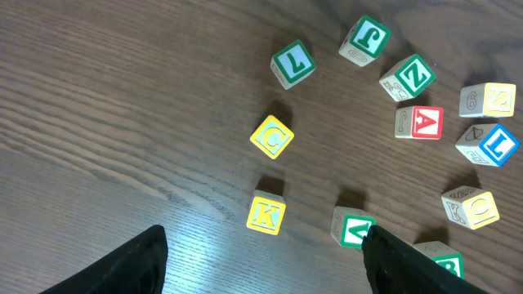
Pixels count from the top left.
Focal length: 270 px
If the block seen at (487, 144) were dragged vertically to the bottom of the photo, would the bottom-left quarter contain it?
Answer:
no
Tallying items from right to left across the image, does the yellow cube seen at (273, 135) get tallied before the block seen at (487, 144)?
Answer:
no
